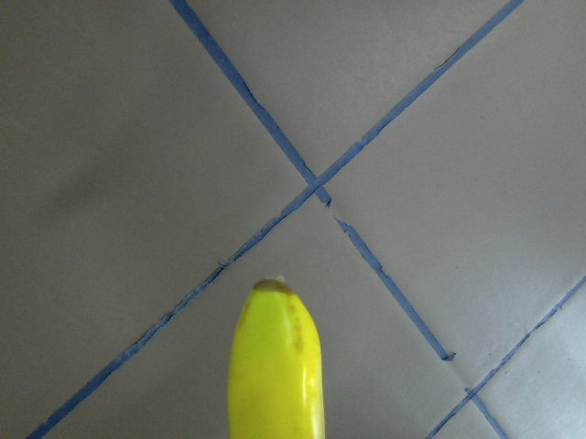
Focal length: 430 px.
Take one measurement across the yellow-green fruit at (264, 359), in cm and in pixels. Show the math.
Actual size ≈ 3.9 cm
Edges: (231, 359), (320, 359)
Size in pixels = 320 − 231 = 89 px
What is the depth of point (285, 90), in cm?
35.6
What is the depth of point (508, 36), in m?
0.426
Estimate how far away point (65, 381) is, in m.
0.356
